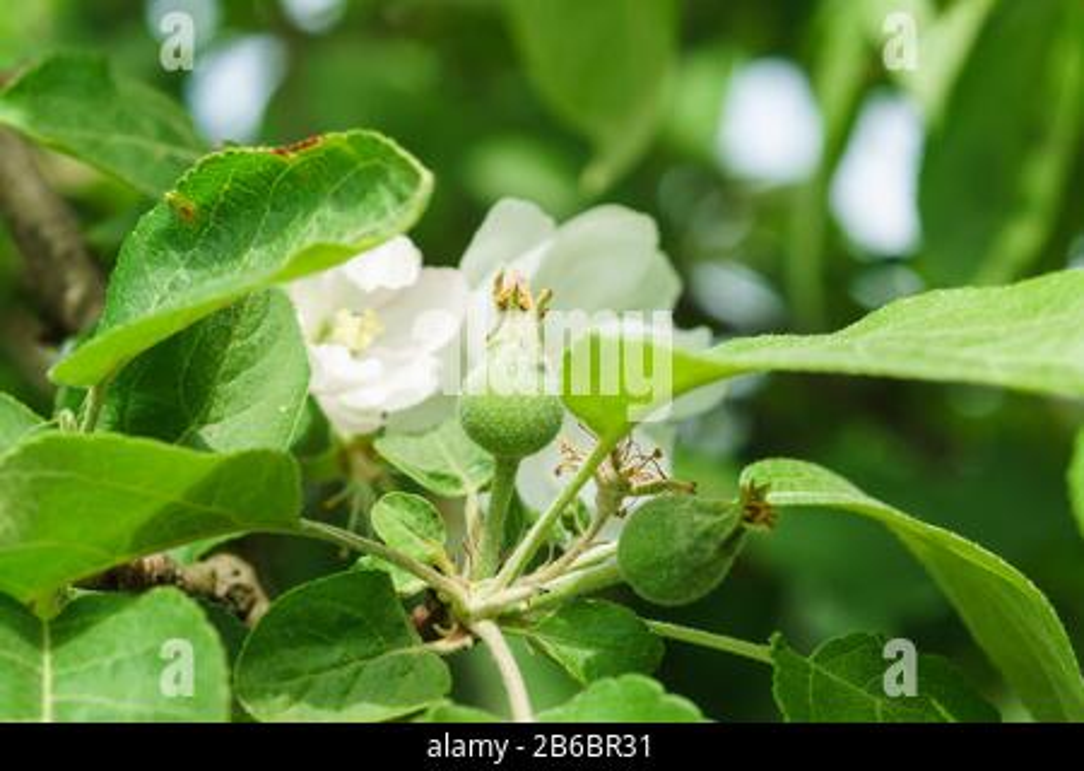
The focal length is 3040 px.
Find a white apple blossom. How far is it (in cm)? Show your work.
Location: (579, 285)
Edge pixels: (531, 203), (591, 495)
Apparent size = sqrt((591 - 531)^2 + (495 - 203)^2) = 298 px
Actual size ≈ 3.9 cm
Distance from the camera = focal length * actual size / apparent size = 3040 * 3.9 / 298 = 39.8 cm
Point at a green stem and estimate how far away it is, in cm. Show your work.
Location: (381, 555)
Edge pixels: (302, 521), (463, 593)
Apparent size = sqrt((463 - 302)^2 + (593 - 521)^2) = 176 px
Actual size ≈ 2.0 cm
Distance from the camera = focal length * actual size / apparent size = 3040 * 2.0 / 176 = 34.5 cm
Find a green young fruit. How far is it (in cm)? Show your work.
Location: (680, 548)
Edge pixels: (622, 574), (740, 521)
Apparent size = sqrt((740 - 622)^2 + (574 - 521)^2) = 129 px
Actual size ≈ 1.4 cm
Distance from the camera = focal length * actual size / apparent size = 3040 * 1.4 / 129 = 33.0 cm
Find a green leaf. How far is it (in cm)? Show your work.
Location: (246, 237)
Edge pixels: (54, 372), (401, 150)
Apparent size = sqrt((401 - 54)^2 + (372 - 150)^2) = 412 px
Actual size ≈ 4.5 cm
Distance from the camera = focal length * actual size / apparent size = 3040 * 4.5 / 412 = 33.2 cm
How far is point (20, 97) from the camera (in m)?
0.407
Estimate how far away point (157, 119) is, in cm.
43.4
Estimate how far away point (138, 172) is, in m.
0.423
